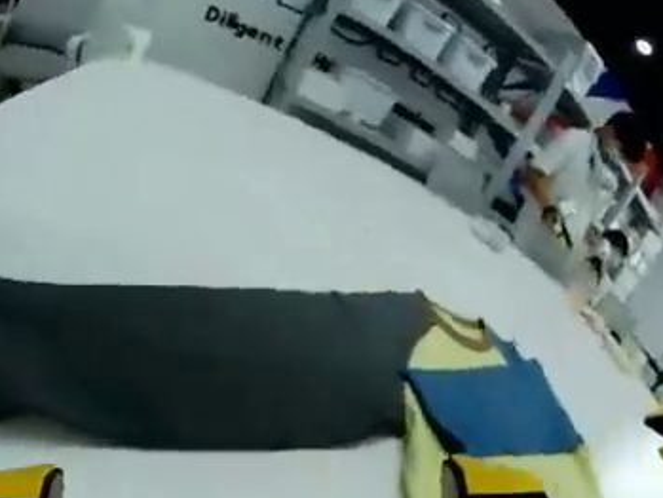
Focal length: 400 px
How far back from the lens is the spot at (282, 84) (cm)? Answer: 226.8 centimeters
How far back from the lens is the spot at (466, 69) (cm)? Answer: 217.1 centimeters
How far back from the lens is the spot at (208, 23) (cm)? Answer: 220.5 centimeters
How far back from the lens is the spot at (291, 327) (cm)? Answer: 28.4 centimeters
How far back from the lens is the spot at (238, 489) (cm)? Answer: 15.9 centimeters
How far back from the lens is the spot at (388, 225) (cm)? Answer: 64.1 centimeters
